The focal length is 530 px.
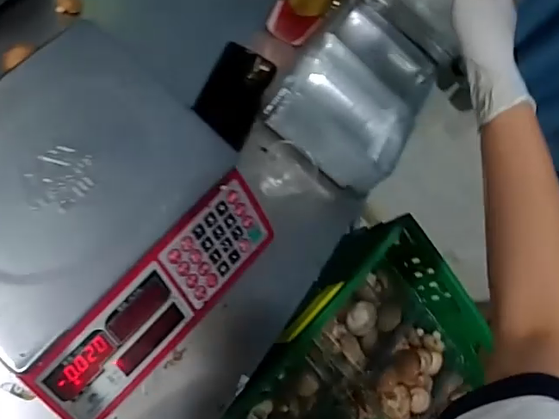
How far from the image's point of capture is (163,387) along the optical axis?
0.53m

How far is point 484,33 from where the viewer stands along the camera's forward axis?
40.5 cm

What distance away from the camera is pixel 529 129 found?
0.37 meters

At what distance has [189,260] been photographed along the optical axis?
51.4 centimetres

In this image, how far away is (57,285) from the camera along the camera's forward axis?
1.356 ft

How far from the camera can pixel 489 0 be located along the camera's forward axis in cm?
41.4

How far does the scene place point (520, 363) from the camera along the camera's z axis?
32.2 centimetres
